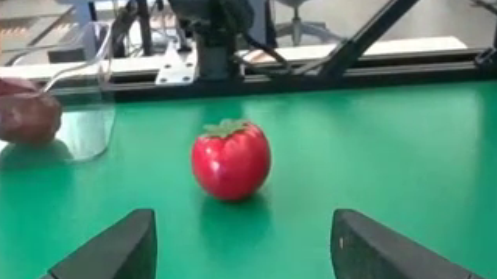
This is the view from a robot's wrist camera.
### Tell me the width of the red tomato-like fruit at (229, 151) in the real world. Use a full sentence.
The red tomato-like fruit at (229, 151) is roughly 6.5 cm across.

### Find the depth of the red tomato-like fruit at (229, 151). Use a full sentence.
The range from the camera to the red tomato-like fruit at (229, 151) is 41.5 cm.

